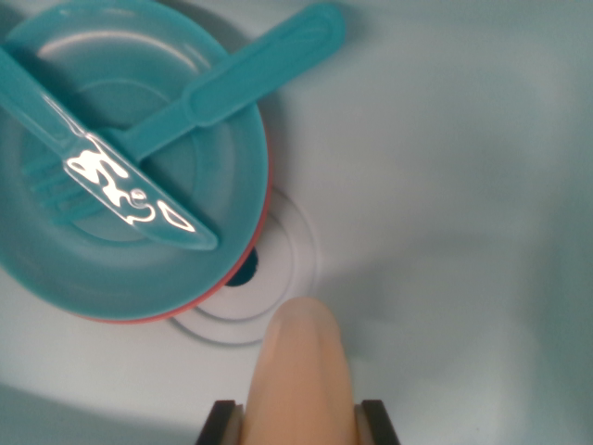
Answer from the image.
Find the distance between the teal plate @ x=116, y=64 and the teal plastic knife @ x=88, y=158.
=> Approximately 3.0 centimetres.
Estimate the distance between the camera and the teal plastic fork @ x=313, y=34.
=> 15.9 centimetres or so.
